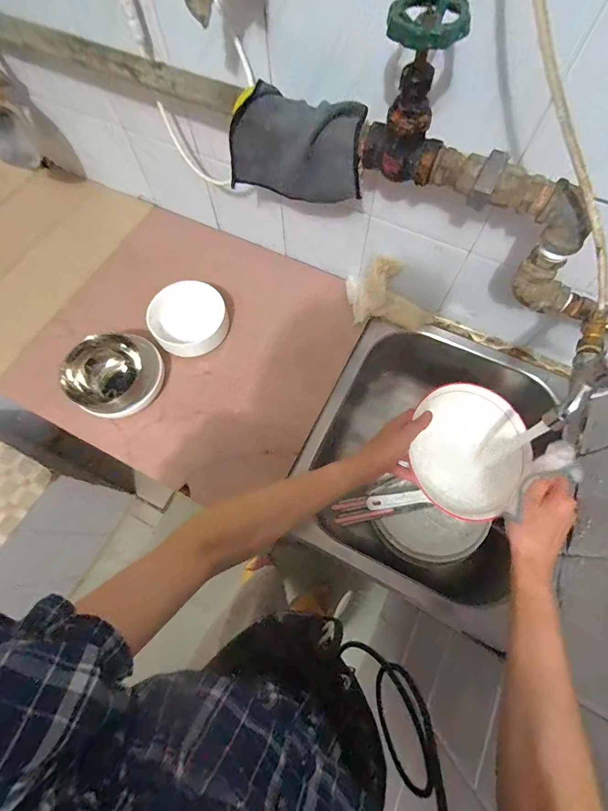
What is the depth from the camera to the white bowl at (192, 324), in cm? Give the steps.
Opposite edges: (145, 319), (229, 319)
True span across the line of sight: about 14.2 cm
Span in the image = 229 - 145 = 84 px
Focal length: about 360 px
Distance from the camera = focal length * true span / span in the image = 360 * 14.2 / 84 = 60.9 cm
